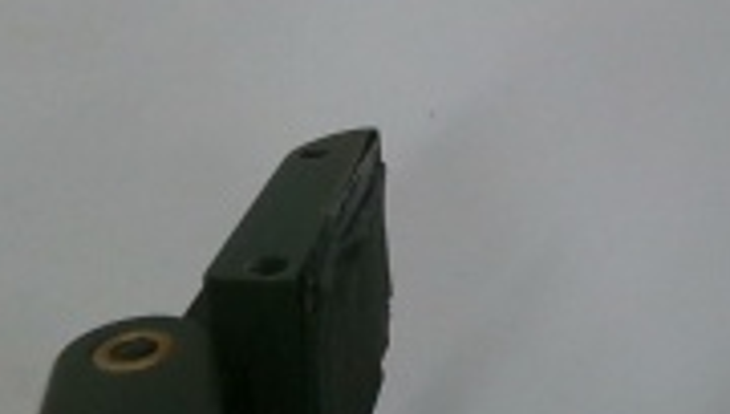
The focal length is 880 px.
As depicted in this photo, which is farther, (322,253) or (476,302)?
(476,302)

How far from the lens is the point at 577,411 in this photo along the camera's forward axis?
0.540 feet

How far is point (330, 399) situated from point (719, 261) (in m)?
0.119

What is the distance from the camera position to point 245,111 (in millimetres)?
185

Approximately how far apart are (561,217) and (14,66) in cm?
11.2

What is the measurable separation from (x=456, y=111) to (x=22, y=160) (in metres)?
0.084

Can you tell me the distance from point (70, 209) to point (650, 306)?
0.114m

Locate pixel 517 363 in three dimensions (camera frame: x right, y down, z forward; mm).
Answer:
(30, 30, 168)

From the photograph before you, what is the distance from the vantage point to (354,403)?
0.096 meters

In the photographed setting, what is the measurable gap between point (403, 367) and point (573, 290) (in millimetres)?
37

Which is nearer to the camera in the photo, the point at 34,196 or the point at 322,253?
the point at 322,253

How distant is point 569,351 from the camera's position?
0.169 metres

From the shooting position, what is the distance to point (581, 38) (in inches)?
7.67

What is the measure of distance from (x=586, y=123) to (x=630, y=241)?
2.8 centimetres

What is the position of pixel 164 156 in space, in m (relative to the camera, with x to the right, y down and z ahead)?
(-0.038, -0.010, 0.181)

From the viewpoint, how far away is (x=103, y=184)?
179 mm

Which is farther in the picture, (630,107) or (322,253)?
(630,107)

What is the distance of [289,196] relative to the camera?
0.096 m

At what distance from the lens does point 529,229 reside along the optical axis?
0.583ft

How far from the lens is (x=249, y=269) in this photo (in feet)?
0.272

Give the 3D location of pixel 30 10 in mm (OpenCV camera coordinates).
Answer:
(-66, -40, 192)
